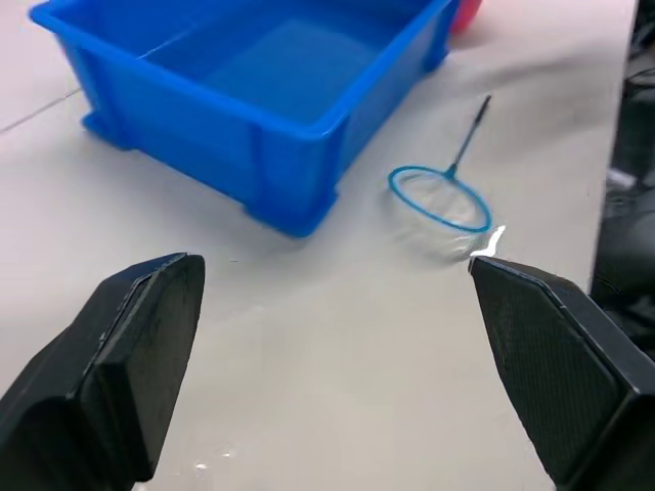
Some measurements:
> What's the distance from my viewpoint to the surface at (x=167, y=356)?
7.4 cm
> How far does the surface at (x=488, y=222) lie from the point of view of this shot?
27.4 cm
> If I drew a straight line from the surface at (x=167, y=356) to the surface at (x=488, y=222), how long would it be?
24.8 cm
